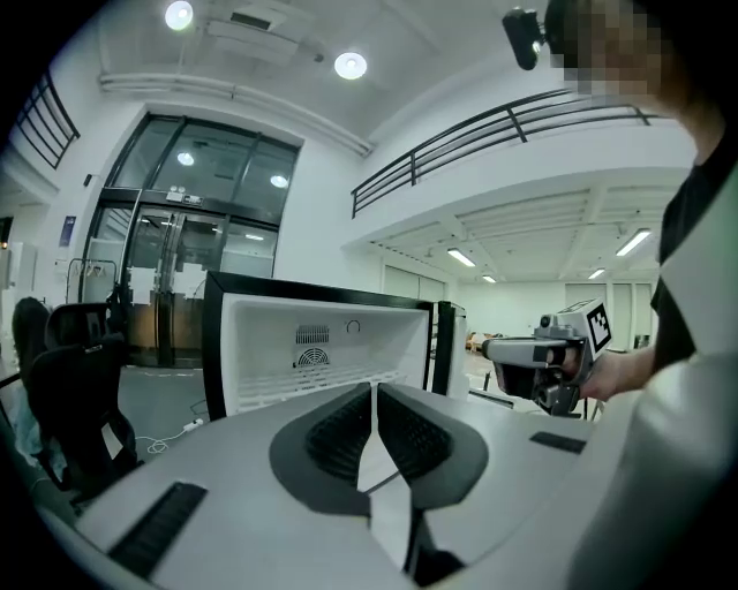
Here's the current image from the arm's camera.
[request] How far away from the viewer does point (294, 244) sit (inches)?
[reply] ~109 inches
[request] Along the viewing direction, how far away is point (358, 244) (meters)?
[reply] ~3.20 meters
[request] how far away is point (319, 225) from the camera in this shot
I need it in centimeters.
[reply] ~301 centimeters
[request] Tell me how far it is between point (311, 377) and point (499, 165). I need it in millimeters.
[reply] ~2326 millimeters
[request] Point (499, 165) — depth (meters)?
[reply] ~1.30 meters
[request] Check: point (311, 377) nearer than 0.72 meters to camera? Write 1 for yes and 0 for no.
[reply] 1
